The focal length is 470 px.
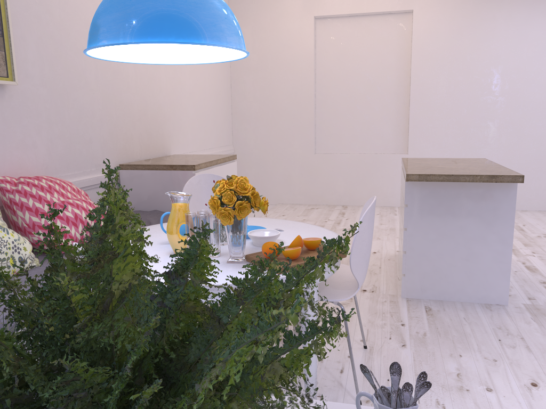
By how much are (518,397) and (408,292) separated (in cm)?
114

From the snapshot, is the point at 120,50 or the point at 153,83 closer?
the point at 120,50

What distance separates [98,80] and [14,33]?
829mm

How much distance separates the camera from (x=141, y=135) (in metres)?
4.20

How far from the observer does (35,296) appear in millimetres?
425

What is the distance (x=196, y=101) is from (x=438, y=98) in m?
3.00

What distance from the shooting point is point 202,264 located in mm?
487

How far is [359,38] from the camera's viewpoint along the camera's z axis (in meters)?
6.15

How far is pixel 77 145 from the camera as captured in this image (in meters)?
3.35

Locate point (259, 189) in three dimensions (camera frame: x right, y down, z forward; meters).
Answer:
(-0.19, -0.21, 6.70)

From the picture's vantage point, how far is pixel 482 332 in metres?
2.63

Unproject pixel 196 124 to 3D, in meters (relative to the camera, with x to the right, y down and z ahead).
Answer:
(-0.87, -0.92, 5.40)

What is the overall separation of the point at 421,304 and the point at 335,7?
4365 mm

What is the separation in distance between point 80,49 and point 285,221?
2009 mm

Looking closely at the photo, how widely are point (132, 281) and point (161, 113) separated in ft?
14.3

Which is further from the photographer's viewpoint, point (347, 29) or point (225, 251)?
point (347, 29)

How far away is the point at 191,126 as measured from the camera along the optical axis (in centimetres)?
527

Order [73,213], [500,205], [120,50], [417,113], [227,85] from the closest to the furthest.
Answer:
[120,50]
[73,213]
[500,205]
[417,113]
[227,85]

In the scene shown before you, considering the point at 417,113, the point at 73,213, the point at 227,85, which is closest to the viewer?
the point at 73,213

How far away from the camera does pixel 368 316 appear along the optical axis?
2.86 meters

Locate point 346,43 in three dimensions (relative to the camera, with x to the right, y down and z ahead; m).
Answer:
(0.97, -2.12, 6.20)

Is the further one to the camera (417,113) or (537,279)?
(417,113)

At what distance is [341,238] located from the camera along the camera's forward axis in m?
0.50
